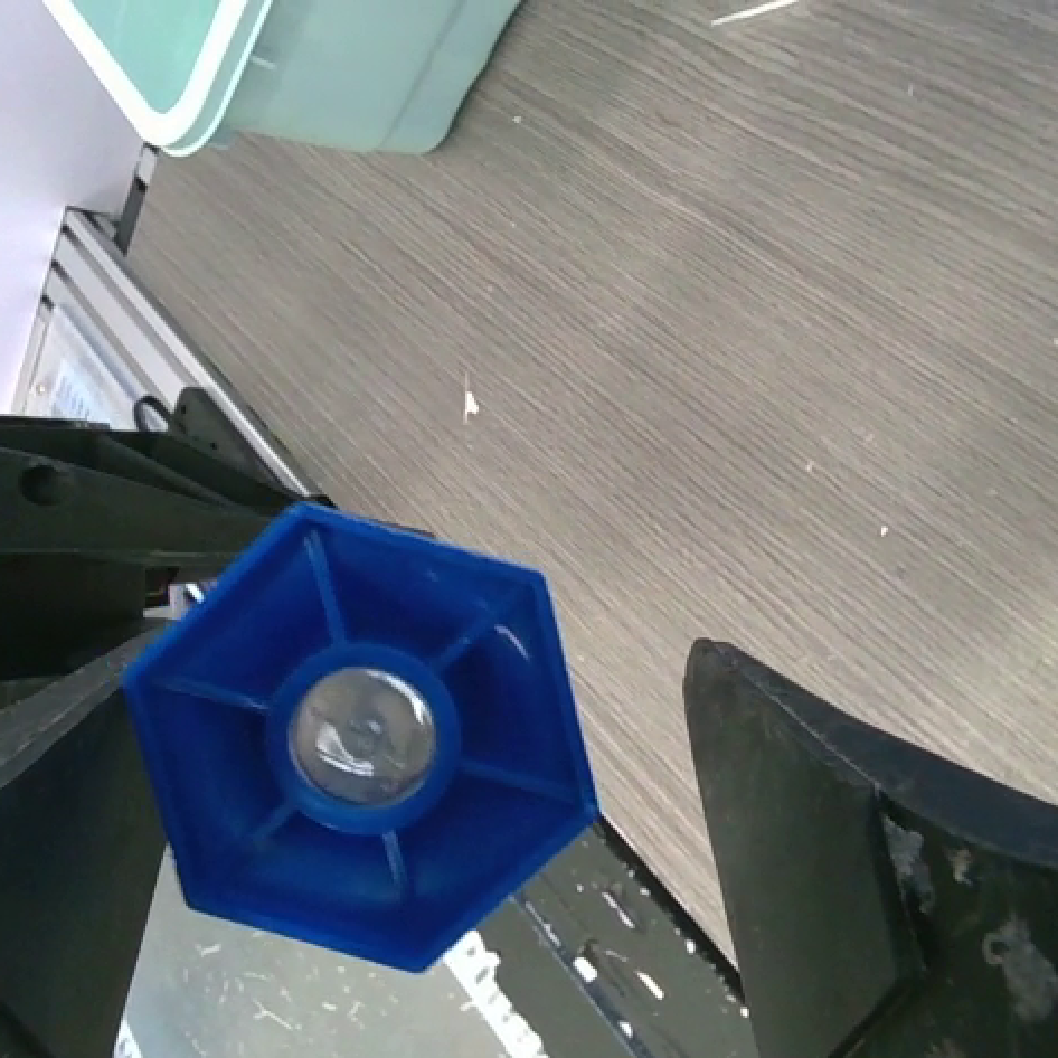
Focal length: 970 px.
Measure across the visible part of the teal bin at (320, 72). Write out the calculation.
Real size ≈ 16.1 cm
Edges: (97, 78), (477, 78)
Apparent size = 477 − 97 = 380 px
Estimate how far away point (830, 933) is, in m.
0.09
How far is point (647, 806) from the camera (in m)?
0.41
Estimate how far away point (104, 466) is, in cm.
21.3
